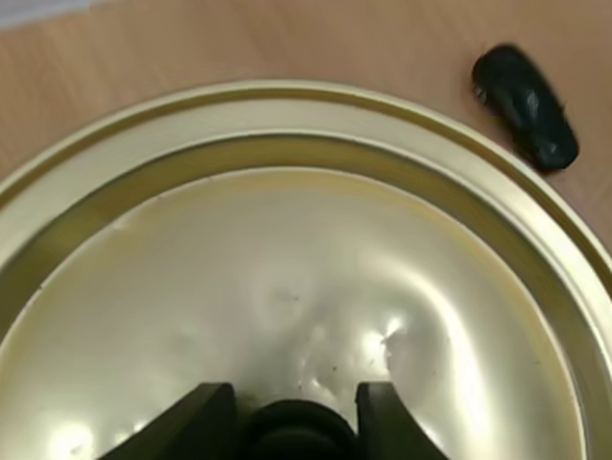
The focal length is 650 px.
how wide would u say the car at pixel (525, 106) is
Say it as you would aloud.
Twenty-eight millimetres.
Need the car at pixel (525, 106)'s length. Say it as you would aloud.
Sixty-seven millimetres.
